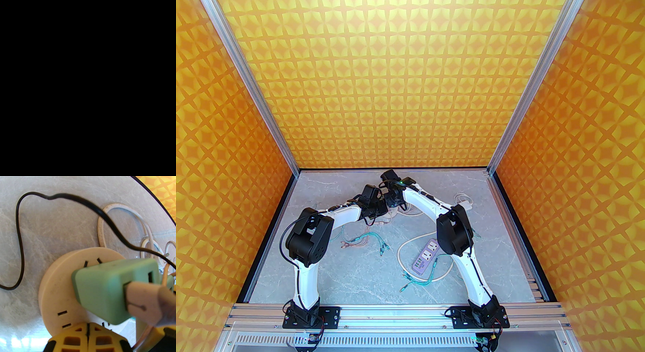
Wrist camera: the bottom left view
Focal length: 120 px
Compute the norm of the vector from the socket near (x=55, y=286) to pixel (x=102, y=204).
Around 5.1 inches, point to point.

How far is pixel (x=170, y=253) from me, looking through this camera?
Its depth is about 11.7 inches.

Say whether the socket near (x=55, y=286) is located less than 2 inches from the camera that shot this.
No.

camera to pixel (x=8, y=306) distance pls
The depth is 3.2 inches.

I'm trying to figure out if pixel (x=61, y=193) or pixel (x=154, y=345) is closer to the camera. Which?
Pixel (x=154, y=345) is nearer.

